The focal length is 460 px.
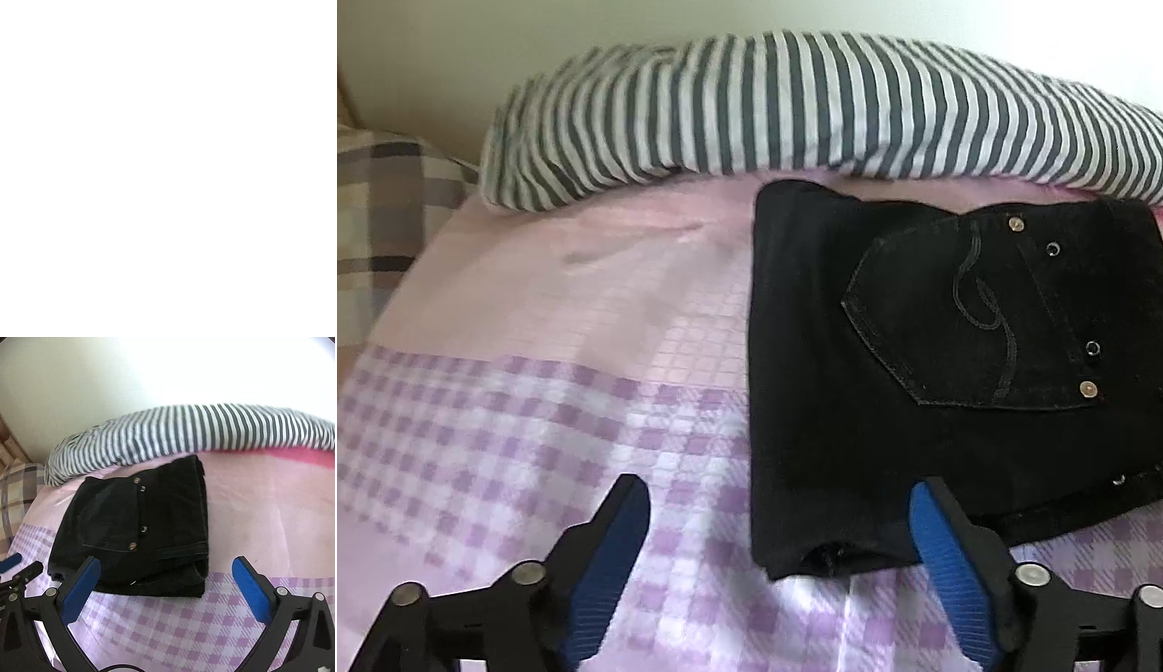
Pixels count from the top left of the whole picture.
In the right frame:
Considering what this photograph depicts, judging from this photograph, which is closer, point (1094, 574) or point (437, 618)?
point (437, 618)

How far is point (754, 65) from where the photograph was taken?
1.093 ft

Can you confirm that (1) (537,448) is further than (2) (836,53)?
No

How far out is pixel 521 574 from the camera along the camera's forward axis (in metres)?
0.068

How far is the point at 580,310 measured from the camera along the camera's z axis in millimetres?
295

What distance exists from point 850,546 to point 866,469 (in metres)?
0.033

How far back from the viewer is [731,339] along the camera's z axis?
0.888 ft

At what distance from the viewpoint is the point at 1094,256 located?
0.701 ft

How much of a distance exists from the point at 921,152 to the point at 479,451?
0.391 meters

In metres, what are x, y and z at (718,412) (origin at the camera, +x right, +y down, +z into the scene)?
(-0.017, 0.040, 0.238)

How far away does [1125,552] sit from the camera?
15.2 centimetres

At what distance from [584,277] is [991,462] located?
28.4 cm

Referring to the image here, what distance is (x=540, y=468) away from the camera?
223 millimetres

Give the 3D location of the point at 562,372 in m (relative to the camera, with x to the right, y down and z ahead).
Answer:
(-0.114, 0.021, 0.262)

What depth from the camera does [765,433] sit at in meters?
0.175

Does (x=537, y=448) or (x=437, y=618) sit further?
(x=537, y=448)

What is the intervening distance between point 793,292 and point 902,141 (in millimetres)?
208

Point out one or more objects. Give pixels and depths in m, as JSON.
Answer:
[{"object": "sheet", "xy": [829, 661], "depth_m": 0.154}, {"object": "pants", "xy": [924, 415], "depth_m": 0.182}]
